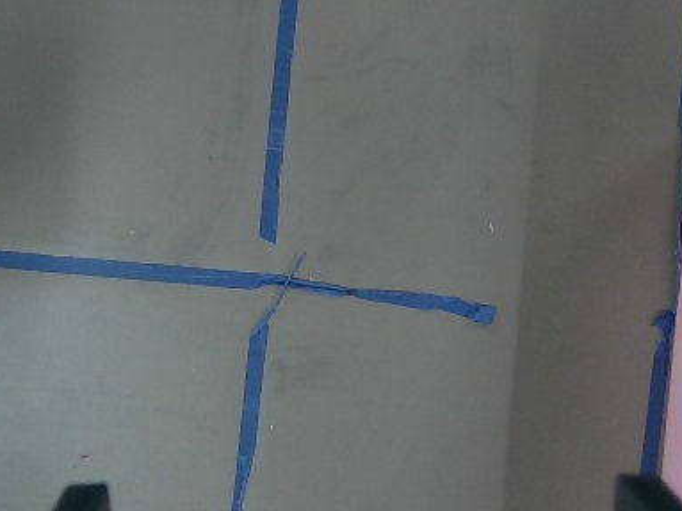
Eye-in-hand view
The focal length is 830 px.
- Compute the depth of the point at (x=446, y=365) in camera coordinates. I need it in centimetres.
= 48.8
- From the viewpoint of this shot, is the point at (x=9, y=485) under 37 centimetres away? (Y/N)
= N
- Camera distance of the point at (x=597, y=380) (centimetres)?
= 49.8
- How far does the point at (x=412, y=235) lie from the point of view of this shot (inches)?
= 18.8
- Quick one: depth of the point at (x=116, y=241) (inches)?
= 18.2
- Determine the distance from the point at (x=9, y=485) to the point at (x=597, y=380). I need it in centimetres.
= 34.5
